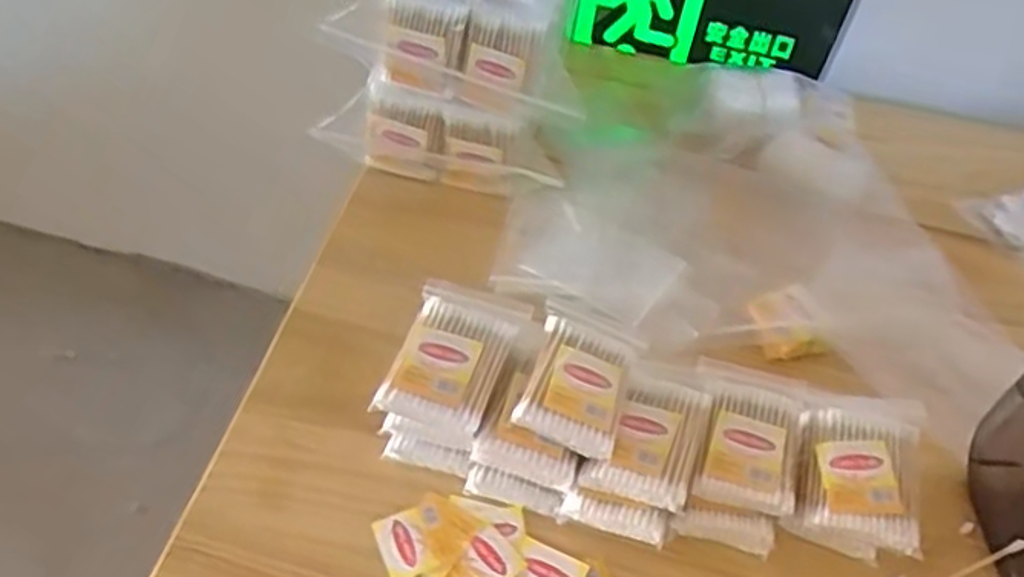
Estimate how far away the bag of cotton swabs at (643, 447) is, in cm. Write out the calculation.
Edges: (664, 366), (627, 499)
Real size ≈ 7.8 cm
Size in the image = sqrt((664 - 627)^2 + (499 - 366)^2) = 138 px
Focal length ≈ 910 px
Depth = focal length * real size / size in the image = 910 * 7.8 / 138 = 51.4 cm
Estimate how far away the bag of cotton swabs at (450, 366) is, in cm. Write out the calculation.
Edges: (487, 293), (427, 425)
Real size ≈ 8.2 cm
Size in the image = sqrt((487 - 427)^2 + (425 - 293)^2) = 145 px
Depth = focal length * real size / size in the image = 910 * 8.2 / 145 = 51.5 cm
